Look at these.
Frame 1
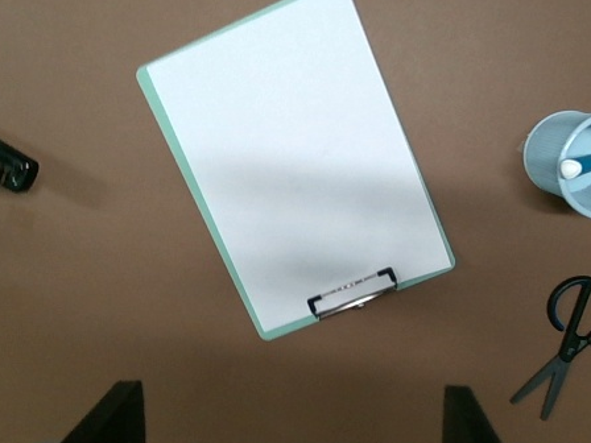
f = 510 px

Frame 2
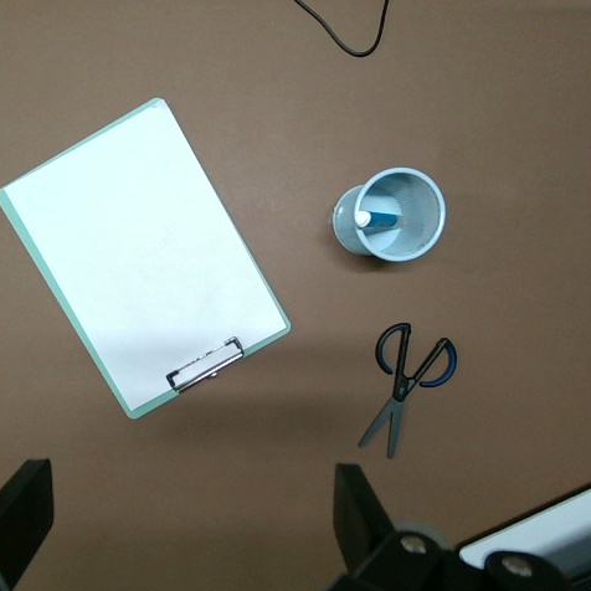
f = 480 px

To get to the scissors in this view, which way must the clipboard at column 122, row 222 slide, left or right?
right
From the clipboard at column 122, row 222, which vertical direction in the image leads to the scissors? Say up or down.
down
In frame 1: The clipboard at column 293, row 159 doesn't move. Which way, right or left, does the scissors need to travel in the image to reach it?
left
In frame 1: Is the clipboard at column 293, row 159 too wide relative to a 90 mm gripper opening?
Yes
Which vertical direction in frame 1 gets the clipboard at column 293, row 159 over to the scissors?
down
